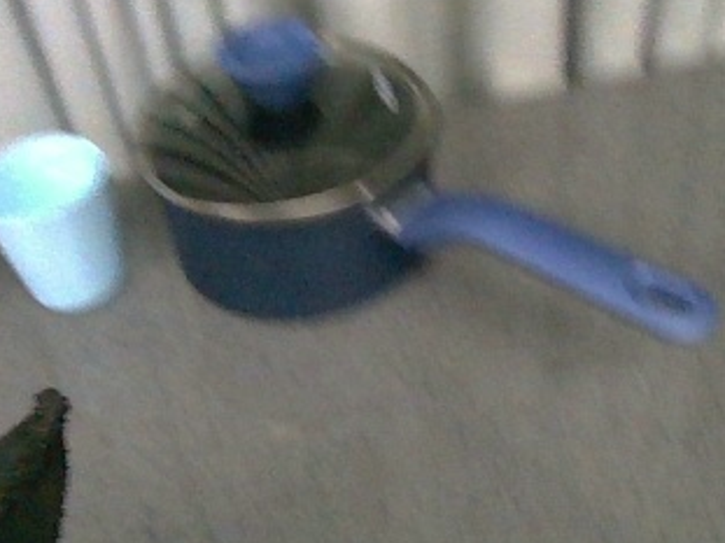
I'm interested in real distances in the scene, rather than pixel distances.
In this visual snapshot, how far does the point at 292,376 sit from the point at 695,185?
0.282 metres

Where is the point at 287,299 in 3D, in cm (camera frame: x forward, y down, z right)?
(51.0, 1.5, -4.1)

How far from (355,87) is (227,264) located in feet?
0.423

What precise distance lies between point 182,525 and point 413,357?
14.7 cm

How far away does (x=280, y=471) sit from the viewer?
44.8cm

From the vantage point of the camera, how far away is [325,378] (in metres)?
0.492

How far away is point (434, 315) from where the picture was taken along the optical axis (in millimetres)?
519

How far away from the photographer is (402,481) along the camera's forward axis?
1.438 feet

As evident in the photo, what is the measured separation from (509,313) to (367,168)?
0.115m

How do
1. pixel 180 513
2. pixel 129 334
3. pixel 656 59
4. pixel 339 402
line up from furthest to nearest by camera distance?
pixel 656 59
pixel 129 334
pixel 339 402
pixel 180 513

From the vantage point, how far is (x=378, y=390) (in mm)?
482

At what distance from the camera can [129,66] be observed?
58.7 centimetres

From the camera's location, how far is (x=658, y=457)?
0.440 meters

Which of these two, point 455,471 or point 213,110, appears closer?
point 455,471

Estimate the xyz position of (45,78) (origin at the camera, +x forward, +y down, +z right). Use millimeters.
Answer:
(587, -125, -205)

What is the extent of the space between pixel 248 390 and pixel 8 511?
41.0 centimetres

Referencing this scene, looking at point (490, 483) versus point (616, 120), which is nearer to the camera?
point (490, 483)

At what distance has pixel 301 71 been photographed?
482 millimetres

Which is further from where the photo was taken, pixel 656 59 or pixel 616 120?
pixel 656 59

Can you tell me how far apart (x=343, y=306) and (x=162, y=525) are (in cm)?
15.7

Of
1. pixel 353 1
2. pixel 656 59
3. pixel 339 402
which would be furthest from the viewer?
pixel 656 59

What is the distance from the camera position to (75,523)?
43.5cm

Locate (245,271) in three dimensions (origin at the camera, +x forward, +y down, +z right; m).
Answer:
(0.500, 0.000, -0.063)
